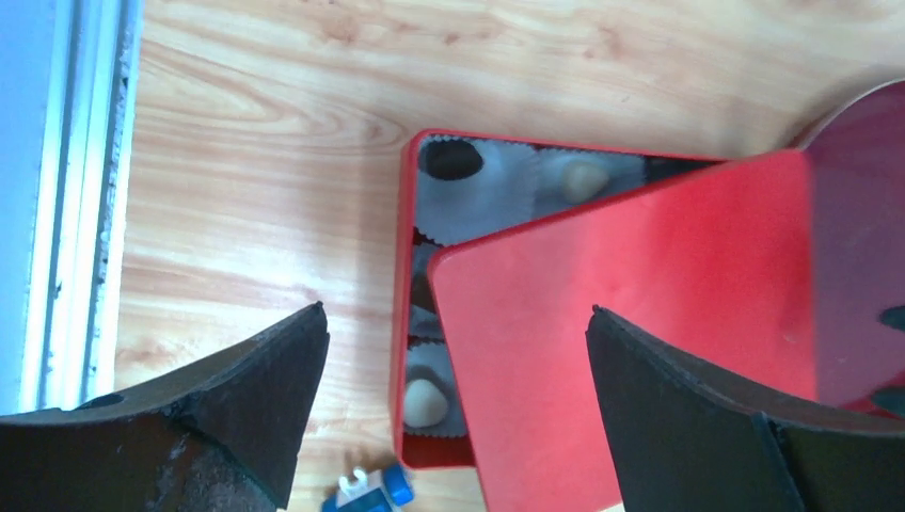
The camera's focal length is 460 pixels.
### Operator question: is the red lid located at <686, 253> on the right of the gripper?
Yes

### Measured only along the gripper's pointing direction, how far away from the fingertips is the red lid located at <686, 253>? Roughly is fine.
9 centimeters

